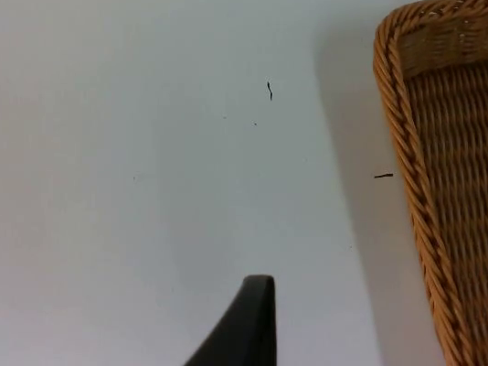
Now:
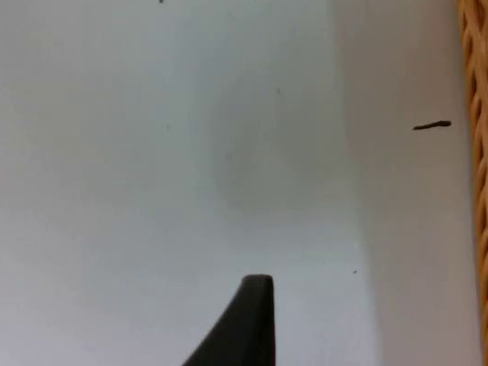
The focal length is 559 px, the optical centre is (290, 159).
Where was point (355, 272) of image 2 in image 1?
[350, 247]
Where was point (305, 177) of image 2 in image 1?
[322, 199]
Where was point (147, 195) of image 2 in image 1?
[249, 205]
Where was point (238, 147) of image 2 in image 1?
[290, 185]
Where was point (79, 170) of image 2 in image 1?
[220, 193]
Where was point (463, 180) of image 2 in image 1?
[404, 203]
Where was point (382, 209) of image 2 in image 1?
[362, 217]
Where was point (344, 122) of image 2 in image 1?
[339, 174]
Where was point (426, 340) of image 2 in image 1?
[393, 288]
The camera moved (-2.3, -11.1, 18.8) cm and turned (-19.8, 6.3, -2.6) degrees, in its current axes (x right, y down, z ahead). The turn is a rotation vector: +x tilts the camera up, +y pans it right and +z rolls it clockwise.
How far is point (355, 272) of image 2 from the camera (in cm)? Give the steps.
Match in image 1: (350, 247)
Lens distortion: small
Corrected for the turn = (350, 247) rotated by (19.8, -6.3, 2.6) degrees = (288, 53)
Parallax in y = 53 - 272 = -219 px
Pixels from centre = 53 - 159 = -106 px
Depth = (focal length * move down - pixels from centre * move ahead) / parallax = (559 * (-11.1) - (-106) * 18.8) / (-219) = (-6204.9 - (-1992.8)) / (-219) = -4212.1 / (-219) = 19.2 cm
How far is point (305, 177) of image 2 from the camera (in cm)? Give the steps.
Match in image 1: (322, 199)
Lens distortion: small
Corrected for the turn = (322, 199) rotated by (19.8, -6.3, 2.6) degrees = (263, 2)
Parallax in y = 2 - 177 = -175 px
Pixels from centre = 2 - 159 = -157 px
Depth = (focal length * move down - pixels from centre * move ahead) / parallax = (559 * (-11.1) - (-157) * 18.8) / (-175) = (-6204.9 - (-2951.6)) / (-175) = -3253.3 / (-175) = 18.6 cm
